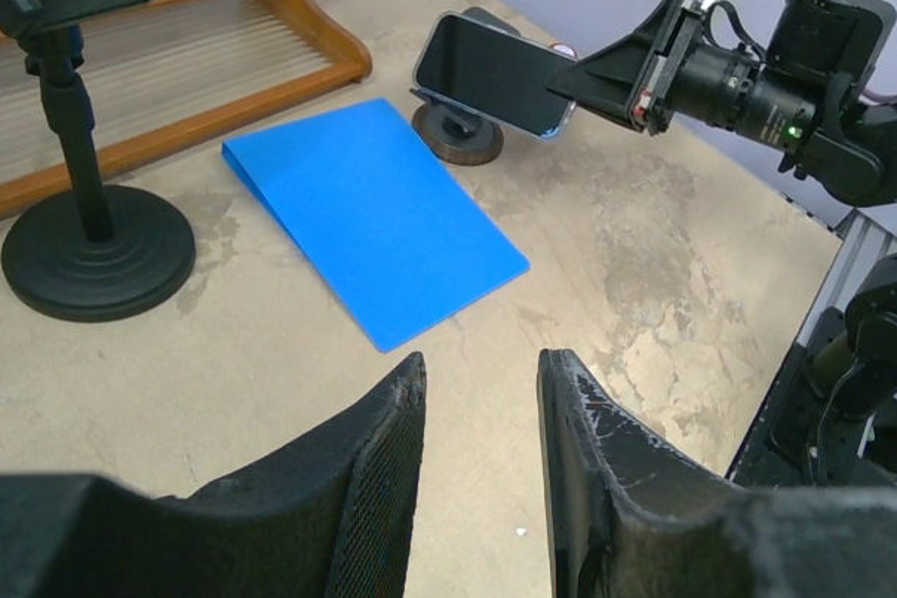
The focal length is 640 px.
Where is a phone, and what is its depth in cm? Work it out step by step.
Position in the image: (481, 69)
Endpoints: (425, 49), (571, 103)
Span in pixels = √((571 - 425)² + (103 - 49)²) = 156 px
Actual span ≈ 13.6 cm
Distance from the camera = focal length · actual span / span in pixels = 640 · 13.6 / 156 = 55.8 cm
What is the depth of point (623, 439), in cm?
9.5
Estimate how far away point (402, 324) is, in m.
0.48
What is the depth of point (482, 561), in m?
0.39
